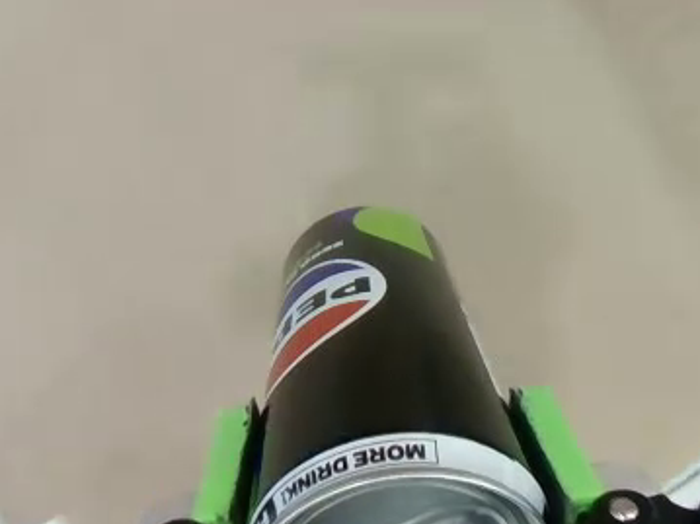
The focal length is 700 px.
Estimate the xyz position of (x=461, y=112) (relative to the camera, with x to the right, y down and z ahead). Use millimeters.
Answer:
(53, -71, 327)

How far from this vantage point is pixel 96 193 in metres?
0.331

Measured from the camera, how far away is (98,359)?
34.2cm

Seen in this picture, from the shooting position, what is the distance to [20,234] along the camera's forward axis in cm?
33.3

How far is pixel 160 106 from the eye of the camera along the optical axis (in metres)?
0.325

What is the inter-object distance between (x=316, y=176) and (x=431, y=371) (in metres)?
0.211

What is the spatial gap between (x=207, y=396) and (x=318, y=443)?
9.54 inches

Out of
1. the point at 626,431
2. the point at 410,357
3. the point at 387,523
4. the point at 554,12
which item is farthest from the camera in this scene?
the point at 626,431

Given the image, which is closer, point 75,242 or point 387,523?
point 387,523

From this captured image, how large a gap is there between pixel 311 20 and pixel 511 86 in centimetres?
10.1

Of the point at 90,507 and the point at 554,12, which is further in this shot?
the point at 90,507

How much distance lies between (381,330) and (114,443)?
0.832 feet

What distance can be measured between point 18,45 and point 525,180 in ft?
0.864

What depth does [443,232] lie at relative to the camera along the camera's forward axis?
335 millimetres

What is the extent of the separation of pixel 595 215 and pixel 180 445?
0.240 m

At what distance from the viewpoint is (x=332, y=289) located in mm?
168

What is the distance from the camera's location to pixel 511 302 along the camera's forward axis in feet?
1.116

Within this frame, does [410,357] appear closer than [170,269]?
Yes

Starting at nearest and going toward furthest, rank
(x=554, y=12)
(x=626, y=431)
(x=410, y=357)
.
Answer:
1. (x=410, y=357)
2. (x=554, y=12)
3. (x=626, y=431)

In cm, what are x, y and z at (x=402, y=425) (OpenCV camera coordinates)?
(0.9, 2.7, 11.4)

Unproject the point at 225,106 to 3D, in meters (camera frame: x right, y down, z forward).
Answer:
(-0.060, -0.074, 0.326)

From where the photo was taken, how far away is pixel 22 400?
1.132 feet

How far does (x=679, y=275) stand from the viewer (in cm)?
33.9
